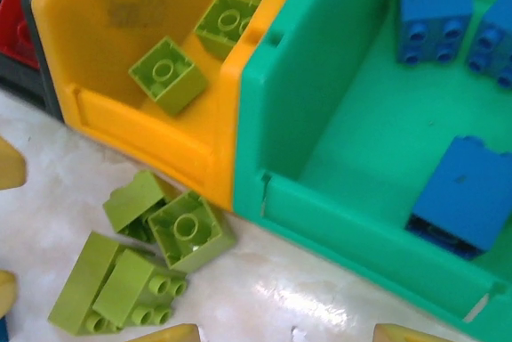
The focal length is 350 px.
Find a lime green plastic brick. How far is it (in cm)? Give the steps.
Position in the image: (171, 78)
Endpoints: (147, 53), (190, 100)
Size in pixels = √((190 − 147)² + (100 − 53)²) = 64 px
Physical size ≈ 3.6 cm
Depth = focal length × physical size ÷ size in pixels = 350 × 3.6 ÷ 64 = 19.7 cm
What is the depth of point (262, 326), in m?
0.17
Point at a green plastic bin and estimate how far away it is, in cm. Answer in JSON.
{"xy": [347, 129], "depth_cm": 18.8}
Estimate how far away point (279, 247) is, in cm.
18.4
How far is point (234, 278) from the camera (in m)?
0.18
